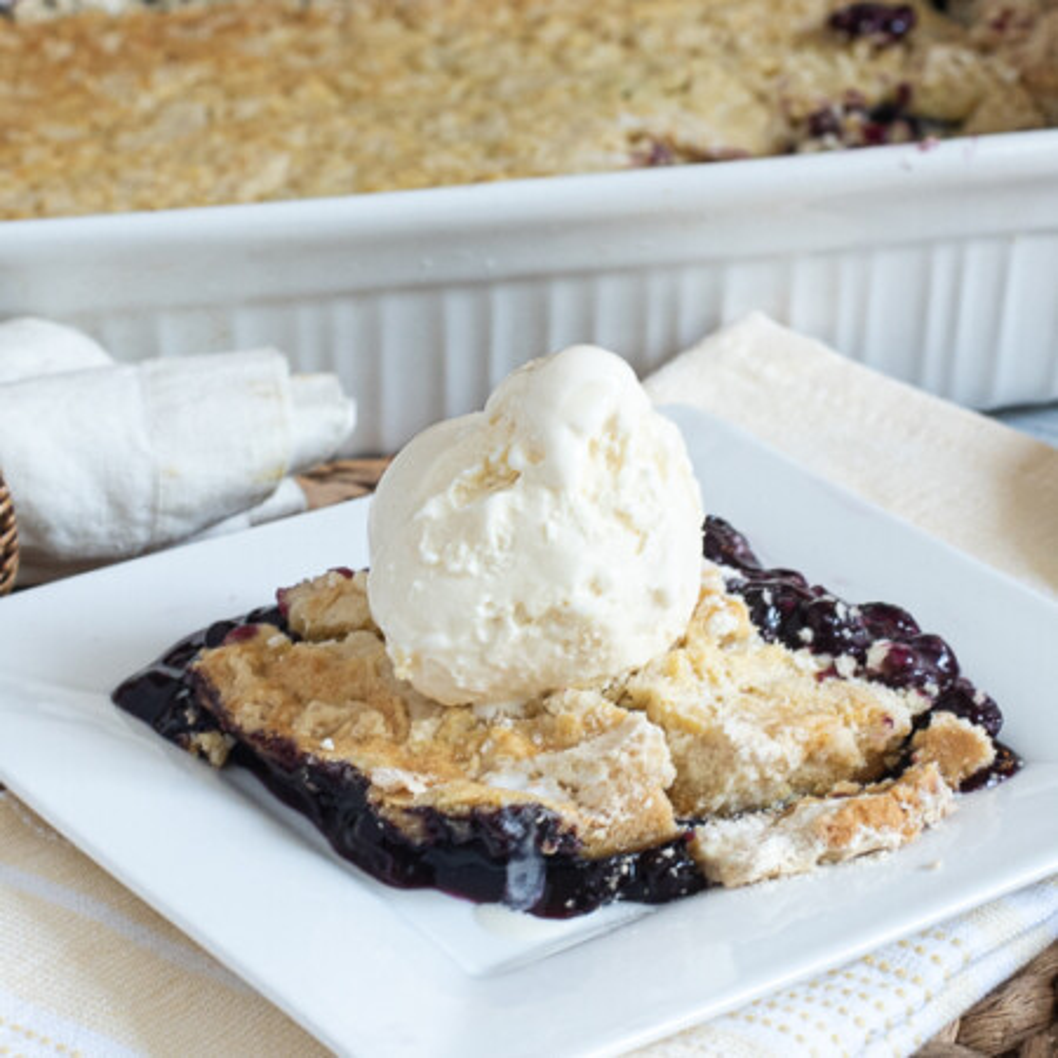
What would you say the width of the scoop of vanilla ice cream is (inches)? Leave out the unit.
Answer:
2.3
the depth at the scoop of vanilla ice cream (inches)? Leave out the unit.
Answer:
17.6
Measure the baked cake mix crust near x=588, y=751 for me, longest side. In inches, please. Leave out the unit.
Answer:
5.6
